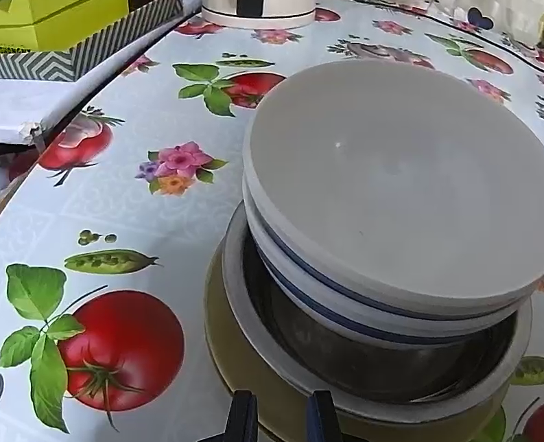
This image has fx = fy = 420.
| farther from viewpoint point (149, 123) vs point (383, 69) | Point (149, 123) |
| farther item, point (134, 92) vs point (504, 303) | Point (134, 92) |
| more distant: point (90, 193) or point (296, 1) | Point (296, 1) |
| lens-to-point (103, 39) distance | 15.3in |
